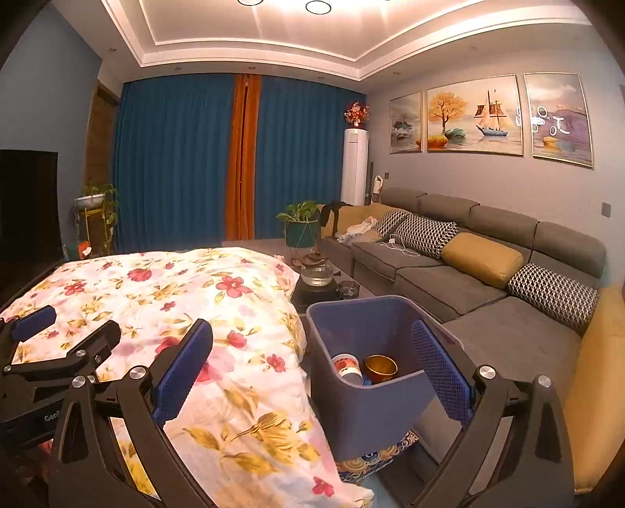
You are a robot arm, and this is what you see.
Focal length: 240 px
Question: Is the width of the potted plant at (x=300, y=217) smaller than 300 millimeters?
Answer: yes

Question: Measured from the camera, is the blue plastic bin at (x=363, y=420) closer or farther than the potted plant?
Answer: closer

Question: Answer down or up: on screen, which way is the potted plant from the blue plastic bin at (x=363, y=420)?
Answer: up

